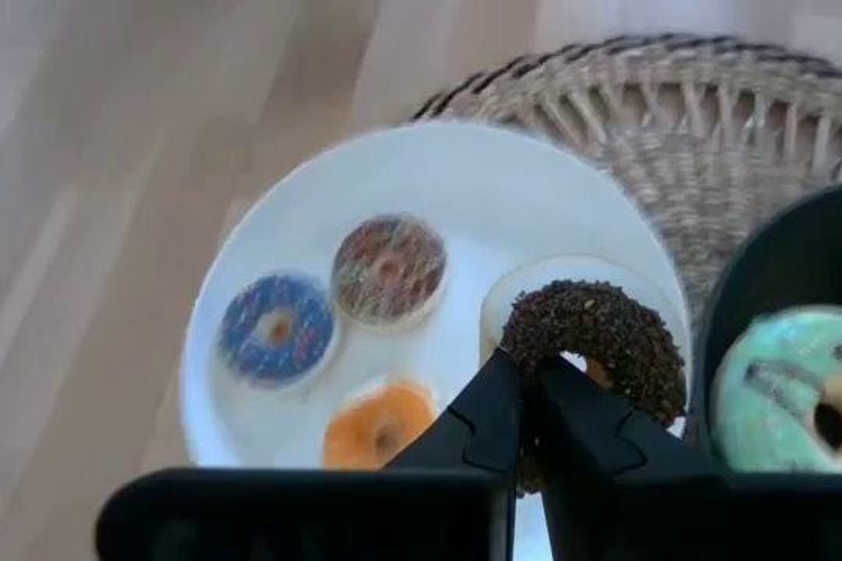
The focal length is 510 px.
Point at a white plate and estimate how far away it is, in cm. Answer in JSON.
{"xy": [287, 250], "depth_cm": 19.6}
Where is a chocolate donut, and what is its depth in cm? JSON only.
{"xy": [596, 338], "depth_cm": 9.7}
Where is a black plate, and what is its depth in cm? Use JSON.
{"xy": [755, 281], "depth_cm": 18.3}
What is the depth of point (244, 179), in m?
0.234
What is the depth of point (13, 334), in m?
0.212
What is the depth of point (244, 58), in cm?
25.8
